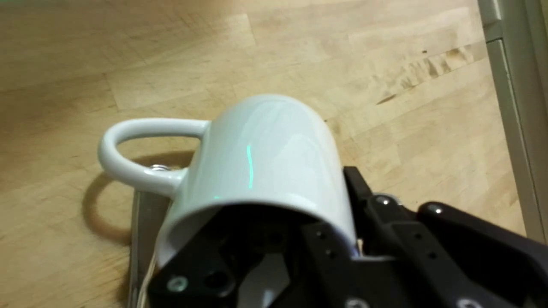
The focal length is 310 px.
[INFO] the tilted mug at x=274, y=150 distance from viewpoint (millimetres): 135
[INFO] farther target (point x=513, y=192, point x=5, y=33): point x=513, y=192
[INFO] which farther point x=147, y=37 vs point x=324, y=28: point x=324, y=28
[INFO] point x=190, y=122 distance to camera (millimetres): 177
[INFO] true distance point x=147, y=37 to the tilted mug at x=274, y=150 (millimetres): 115
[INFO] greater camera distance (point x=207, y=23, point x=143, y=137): point x=207, y=23
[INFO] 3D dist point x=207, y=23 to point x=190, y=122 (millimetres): 76
